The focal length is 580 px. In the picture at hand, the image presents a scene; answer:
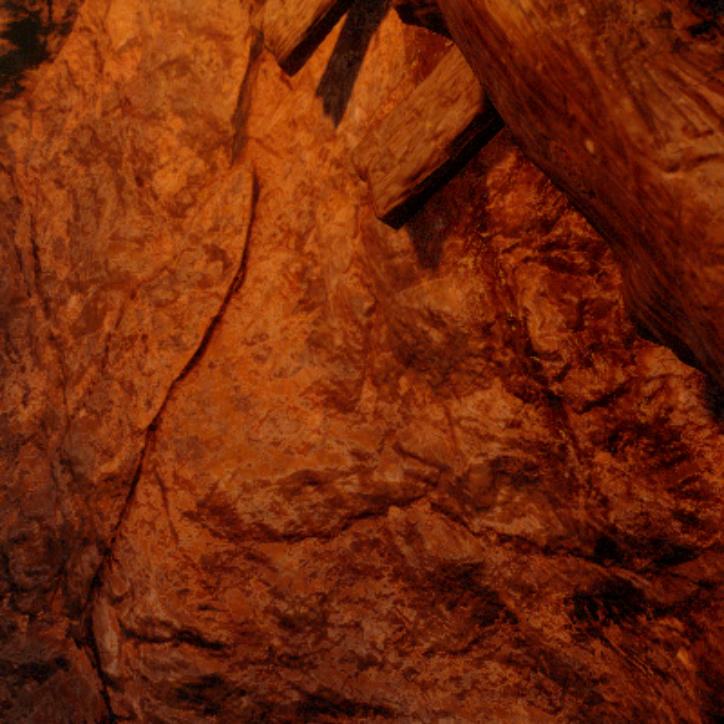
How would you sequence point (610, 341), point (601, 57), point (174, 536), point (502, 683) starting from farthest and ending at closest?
point (174, 536), point (502, 683), point (610, 341), point (601, 57)

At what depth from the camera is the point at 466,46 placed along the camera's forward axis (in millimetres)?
1082

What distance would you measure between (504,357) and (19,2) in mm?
2875

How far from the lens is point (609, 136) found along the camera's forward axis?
0.81 m

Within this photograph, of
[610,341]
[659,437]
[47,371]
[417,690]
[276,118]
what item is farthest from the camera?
[47,371]

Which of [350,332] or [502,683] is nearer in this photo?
[502,683]

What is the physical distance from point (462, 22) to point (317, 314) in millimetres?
1119

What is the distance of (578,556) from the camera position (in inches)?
50.2

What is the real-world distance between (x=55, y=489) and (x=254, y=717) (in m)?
1.50

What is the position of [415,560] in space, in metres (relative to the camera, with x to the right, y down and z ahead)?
(0.17, 0.60, 1.70)

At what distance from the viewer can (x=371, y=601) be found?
5.88 ft

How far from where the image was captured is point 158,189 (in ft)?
9.04

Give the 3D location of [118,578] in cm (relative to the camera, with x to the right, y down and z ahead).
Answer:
(-92, 84, 230)

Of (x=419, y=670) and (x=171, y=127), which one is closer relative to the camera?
(x=419, y=670)

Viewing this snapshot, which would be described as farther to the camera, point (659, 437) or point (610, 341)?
point (610, 341)

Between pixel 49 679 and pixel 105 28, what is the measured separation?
291 centimetres

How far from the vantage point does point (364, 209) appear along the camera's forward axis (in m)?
1.82

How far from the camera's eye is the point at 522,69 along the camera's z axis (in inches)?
36.0

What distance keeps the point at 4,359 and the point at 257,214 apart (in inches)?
72.6

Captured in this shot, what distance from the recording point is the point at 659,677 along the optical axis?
3.63ft

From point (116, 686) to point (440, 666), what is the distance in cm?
136

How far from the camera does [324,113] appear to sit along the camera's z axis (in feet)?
6.79

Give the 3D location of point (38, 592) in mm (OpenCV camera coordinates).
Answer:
(-1429, 1050, 2739)
